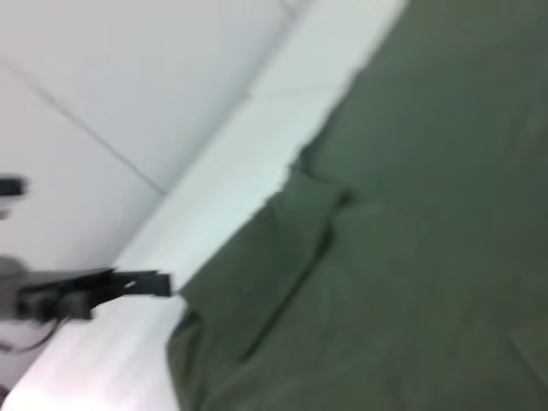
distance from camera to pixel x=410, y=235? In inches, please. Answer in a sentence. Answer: Seen from the camera, pixel x=410, y=235 lies at a depth of 16.3 inches.
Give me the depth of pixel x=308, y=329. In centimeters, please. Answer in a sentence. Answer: Seen from the camera, pixel x=308, y=329 lies at a depth of 42.2 centimeters.
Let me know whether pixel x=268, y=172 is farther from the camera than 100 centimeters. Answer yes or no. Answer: no
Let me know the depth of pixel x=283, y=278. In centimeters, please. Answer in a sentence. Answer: The z-distance from the camera to pixel x=283, y=278 is 48.7 centimeters.
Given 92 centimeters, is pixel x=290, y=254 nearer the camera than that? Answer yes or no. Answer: yes
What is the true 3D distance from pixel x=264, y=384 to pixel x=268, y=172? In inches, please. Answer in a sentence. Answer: Pixel x=268, y=172 lies at a distance from pixel x=264, y=384 of about 13.0 inches.
